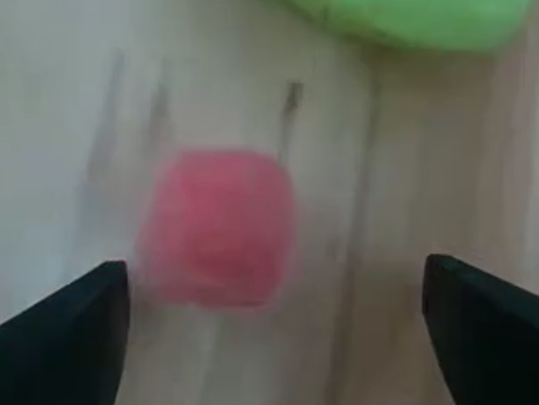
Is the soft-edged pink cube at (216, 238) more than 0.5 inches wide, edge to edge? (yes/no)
Yes.
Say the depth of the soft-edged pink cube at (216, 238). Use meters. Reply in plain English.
The soft-edged pink cube at (216, 238) has a depth from the camera of 0.113 meters.
